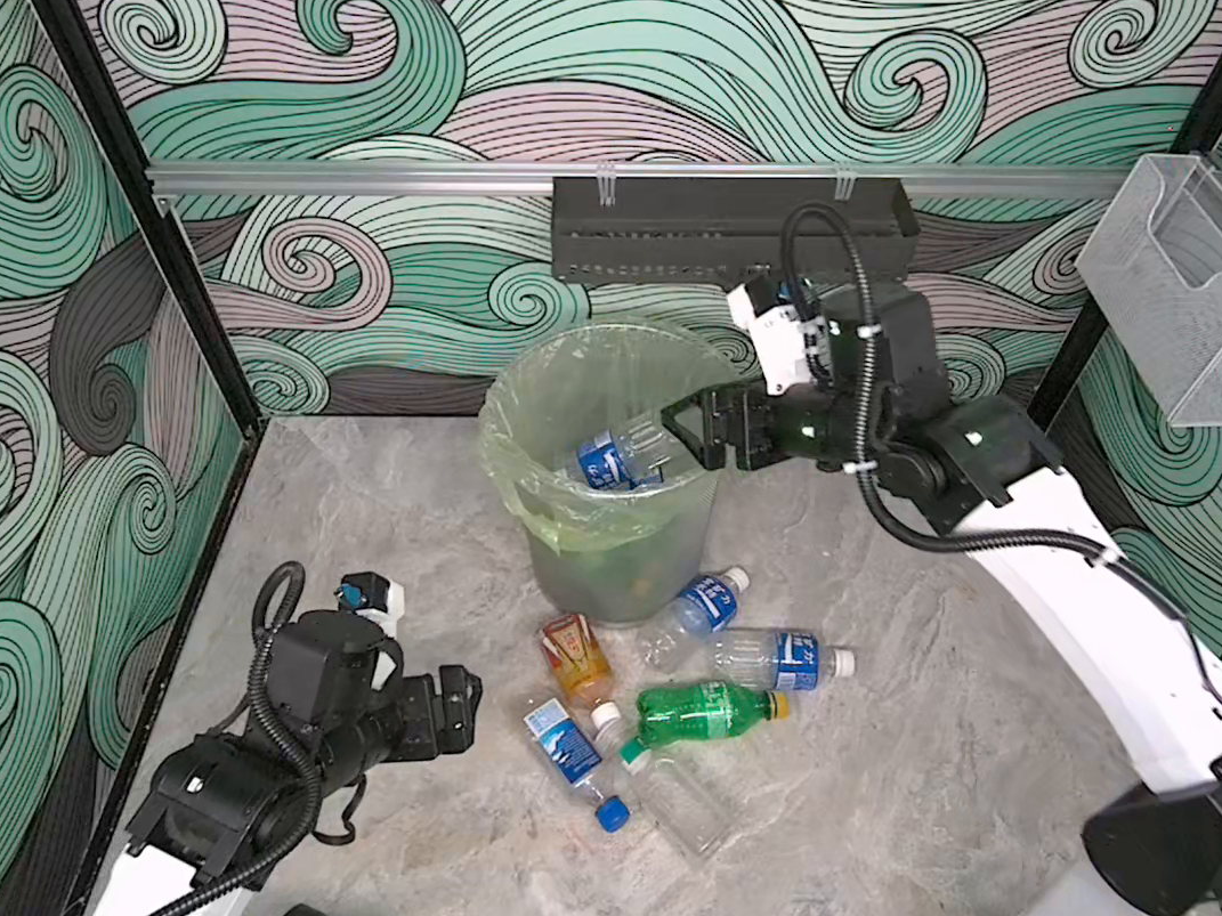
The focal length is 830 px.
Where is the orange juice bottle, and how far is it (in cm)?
(583, 667), 91.7 cm
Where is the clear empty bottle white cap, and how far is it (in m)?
(689, 809), 0.865 m
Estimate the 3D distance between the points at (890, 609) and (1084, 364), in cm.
47.1
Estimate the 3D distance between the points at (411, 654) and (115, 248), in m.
0.580
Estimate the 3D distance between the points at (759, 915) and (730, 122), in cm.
83.8
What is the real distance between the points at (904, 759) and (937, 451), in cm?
53.4
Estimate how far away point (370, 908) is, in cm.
81.1
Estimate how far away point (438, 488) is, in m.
1.147
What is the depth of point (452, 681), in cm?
65.3
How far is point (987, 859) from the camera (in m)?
0.844
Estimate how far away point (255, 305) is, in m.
1.131
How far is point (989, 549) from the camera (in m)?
0.485
